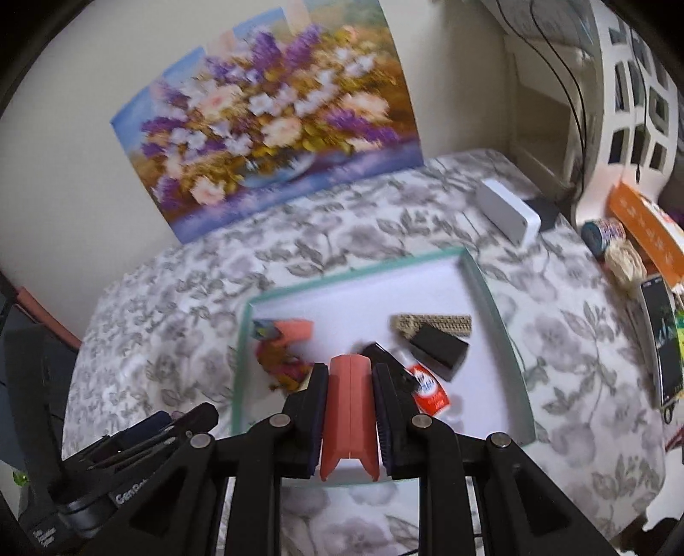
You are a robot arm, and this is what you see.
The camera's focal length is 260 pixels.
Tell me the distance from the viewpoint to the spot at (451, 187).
15.5 inches
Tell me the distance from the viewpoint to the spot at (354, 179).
18.5 inches
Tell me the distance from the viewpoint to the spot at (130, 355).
15.6 inches
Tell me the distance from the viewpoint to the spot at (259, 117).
14.4 inches
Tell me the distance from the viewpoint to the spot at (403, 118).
14.9 inches
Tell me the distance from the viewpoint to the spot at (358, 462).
8.5 inches
